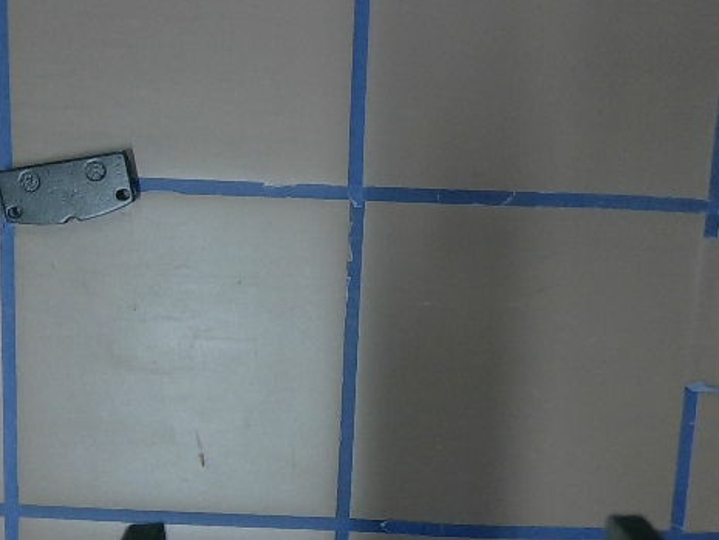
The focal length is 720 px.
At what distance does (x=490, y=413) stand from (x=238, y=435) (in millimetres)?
180

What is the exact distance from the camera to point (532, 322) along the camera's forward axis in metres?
0.505

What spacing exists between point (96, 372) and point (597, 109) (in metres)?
0.389

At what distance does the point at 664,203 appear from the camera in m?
0.497

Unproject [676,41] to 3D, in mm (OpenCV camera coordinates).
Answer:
(208, -151, 483)

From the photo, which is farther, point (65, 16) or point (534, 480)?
point (534, 480)

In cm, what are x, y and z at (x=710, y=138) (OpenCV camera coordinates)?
(23.5, -8.8, 49.2)

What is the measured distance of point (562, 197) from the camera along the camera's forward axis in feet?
1.622

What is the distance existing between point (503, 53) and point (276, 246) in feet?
0.653

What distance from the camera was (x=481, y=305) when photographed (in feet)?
1.649

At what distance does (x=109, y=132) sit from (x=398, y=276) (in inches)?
8.66

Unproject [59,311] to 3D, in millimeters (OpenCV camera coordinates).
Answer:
(-210, 29, 494)

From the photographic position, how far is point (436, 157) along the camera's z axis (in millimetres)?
488

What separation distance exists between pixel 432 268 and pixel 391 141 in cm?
9.1

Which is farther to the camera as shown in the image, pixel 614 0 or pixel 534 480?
pixel 534 480

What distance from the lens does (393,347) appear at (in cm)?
50.4

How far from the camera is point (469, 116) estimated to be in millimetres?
486

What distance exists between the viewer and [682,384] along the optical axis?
514 millimetres

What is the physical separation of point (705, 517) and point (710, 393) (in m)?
0.093

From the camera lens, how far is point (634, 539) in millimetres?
134
